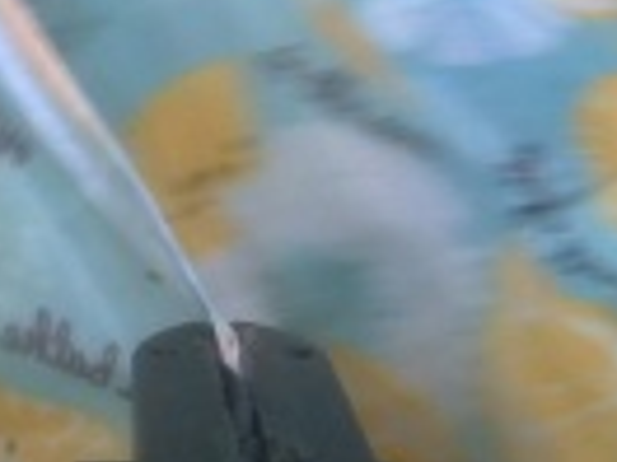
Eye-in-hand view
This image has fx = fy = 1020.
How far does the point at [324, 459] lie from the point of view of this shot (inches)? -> It's roughly 3.1 in from the lens.
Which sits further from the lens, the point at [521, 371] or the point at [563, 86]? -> My answer is the point at [563, 86].
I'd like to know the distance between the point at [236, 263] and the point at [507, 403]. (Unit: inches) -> Roughly 1.9 in in a straight line.
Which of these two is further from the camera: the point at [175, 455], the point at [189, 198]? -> The point at [189, 198] is the more distant one.
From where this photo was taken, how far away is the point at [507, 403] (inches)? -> The depth is 6.1 in.
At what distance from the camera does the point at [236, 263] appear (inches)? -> It's roughly 6.7 in from the lens.
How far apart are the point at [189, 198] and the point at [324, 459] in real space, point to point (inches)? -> 4.0 in or so.
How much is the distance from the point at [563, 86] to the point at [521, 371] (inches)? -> Straight line: 2.2 in.
